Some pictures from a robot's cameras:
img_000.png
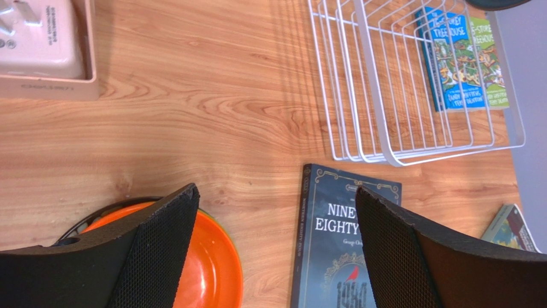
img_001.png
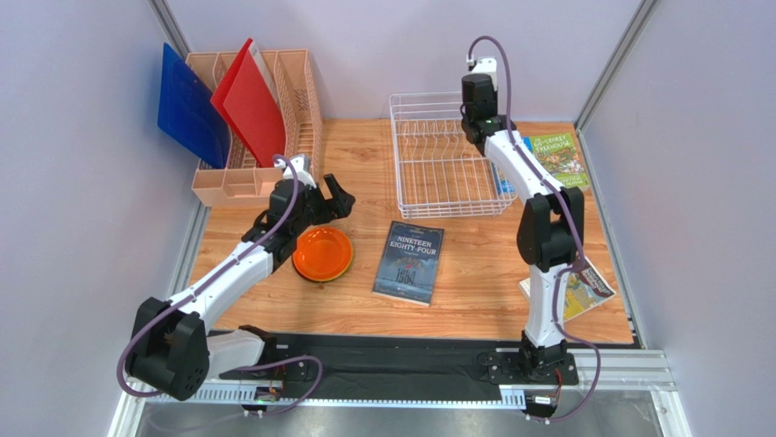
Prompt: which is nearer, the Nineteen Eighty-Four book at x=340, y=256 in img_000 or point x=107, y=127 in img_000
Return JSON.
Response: {"answer": "point x=107, y=127 in img_000"}

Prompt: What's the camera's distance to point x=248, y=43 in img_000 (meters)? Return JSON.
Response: {"answer_m": 0.336}

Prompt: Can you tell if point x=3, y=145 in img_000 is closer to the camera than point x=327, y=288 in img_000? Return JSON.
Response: {"answer": true}

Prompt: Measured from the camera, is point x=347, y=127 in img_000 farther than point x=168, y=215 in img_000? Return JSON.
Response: {"answer": true}

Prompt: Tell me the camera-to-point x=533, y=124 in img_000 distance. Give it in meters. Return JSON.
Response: {"answer_m": 0.641}

